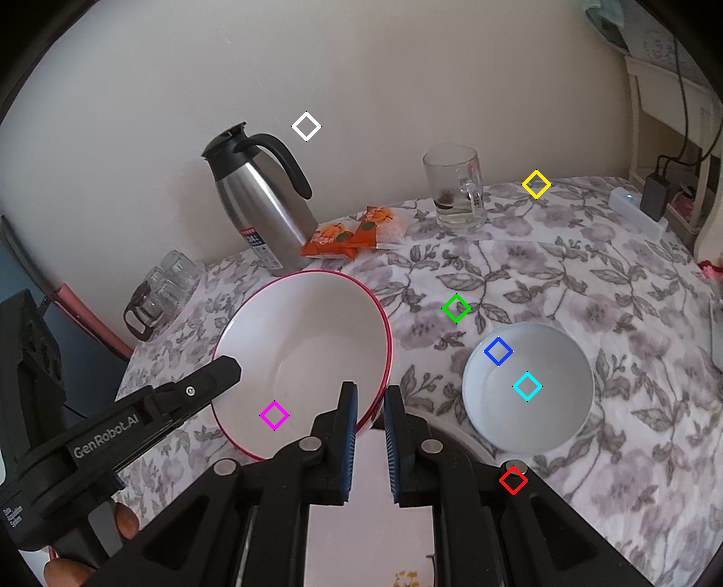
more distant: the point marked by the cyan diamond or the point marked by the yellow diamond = The point marked by the yellow diamond.
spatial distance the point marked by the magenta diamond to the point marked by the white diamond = 48 cm.
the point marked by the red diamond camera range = 6 cm.
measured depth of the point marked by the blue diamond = 23 cm.
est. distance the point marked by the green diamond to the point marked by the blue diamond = 10 cm.
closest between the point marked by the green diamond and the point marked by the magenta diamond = The point marked by the magenta diamond.
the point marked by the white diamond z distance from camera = 41 cm.
